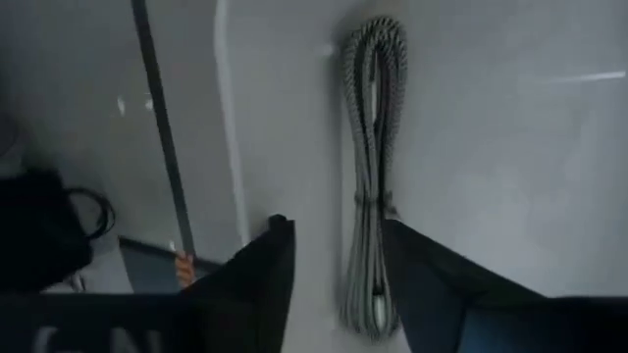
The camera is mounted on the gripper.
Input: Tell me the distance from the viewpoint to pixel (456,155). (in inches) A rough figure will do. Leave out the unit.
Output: 5
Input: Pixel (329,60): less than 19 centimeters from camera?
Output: yes
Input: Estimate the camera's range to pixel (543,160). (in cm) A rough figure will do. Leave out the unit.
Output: 12
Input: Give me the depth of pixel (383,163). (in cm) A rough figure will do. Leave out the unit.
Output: 13
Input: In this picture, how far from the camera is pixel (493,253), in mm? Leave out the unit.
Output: 143
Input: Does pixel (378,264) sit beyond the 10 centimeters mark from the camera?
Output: yes
